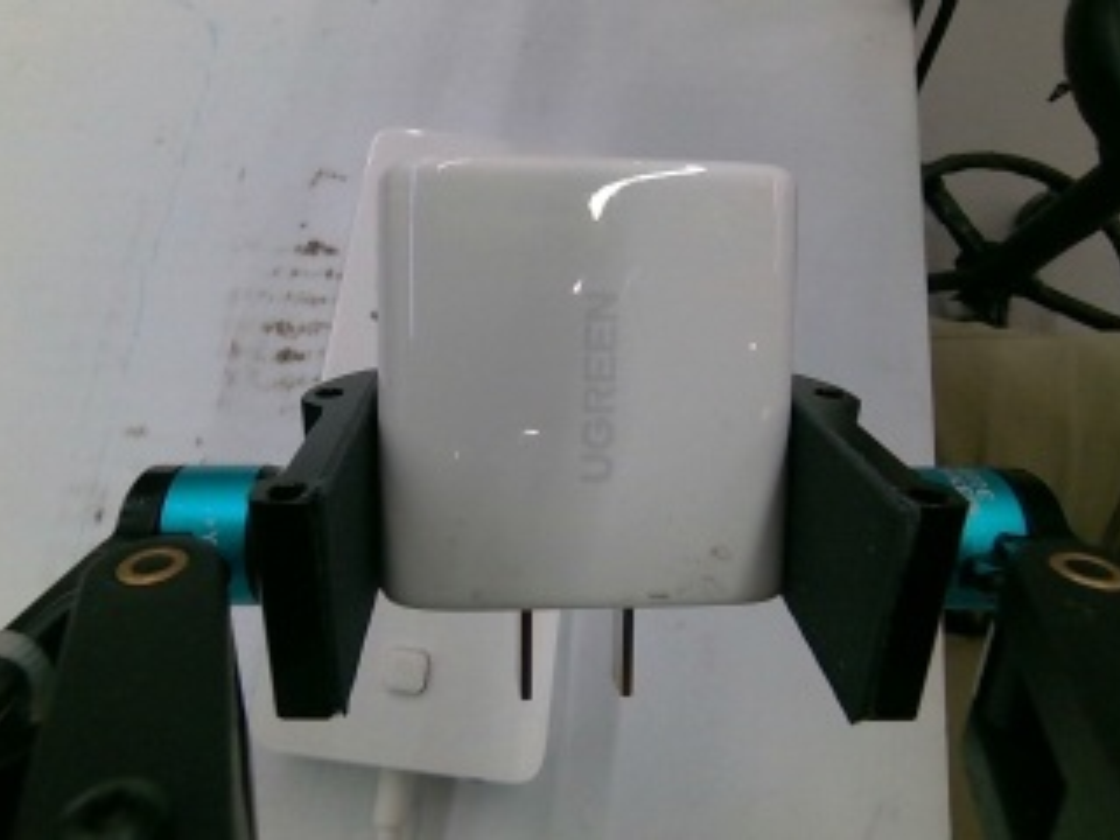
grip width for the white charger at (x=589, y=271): 0.048 m
